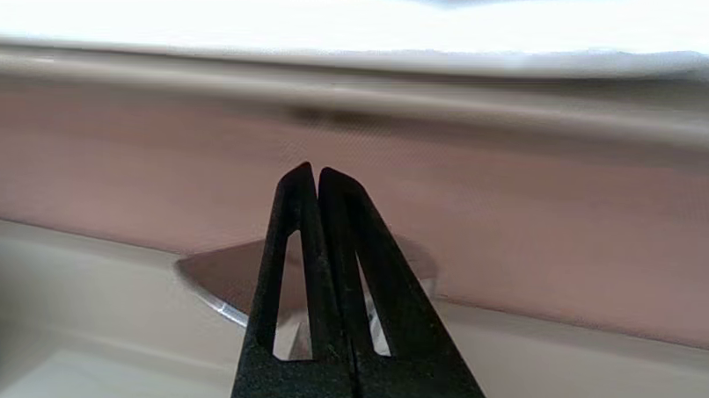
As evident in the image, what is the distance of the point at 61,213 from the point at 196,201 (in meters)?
0.088

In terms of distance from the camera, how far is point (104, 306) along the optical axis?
1.013ft

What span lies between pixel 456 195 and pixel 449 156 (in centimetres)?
1.8

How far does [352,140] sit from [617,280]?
12.3 cm

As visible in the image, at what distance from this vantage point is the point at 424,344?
0.276 feet

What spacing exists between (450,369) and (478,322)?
0.619 feet

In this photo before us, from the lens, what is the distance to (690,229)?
0.223 metres

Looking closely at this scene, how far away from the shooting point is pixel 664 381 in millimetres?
254

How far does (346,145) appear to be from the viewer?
0.233 meters

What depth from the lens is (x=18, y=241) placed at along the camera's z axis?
29.2cm

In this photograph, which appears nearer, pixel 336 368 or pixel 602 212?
pixel 336 368

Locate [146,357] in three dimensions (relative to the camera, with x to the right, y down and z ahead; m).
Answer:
(-0.125, 0.095, 0.323)

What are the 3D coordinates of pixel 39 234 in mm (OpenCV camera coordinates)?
(-175, 20, 292)

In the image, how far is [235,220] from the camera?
0.888ft

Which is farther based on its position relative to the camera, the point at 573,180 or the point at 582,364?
the point at 582,364

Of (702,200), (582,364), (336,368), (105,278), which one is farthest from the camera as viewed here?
(105,278)

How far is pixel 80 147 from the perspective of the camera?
10.43 inches

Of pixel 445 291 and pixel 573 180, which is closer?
pixel 573 180

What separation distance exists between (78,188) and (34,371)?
124mm

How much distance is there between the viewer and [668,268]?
0.235 meters

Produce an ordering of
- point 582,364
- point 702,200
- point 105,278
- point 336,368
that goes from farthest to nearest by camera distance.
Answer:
point 105,278 → point 582,364 → point 702,200 → point 336,368

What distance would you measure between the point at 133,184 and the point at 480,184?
165 millimetres

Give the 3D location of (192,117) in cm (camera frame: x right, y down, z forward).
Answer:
(-7.2, -3.6, 24.1)
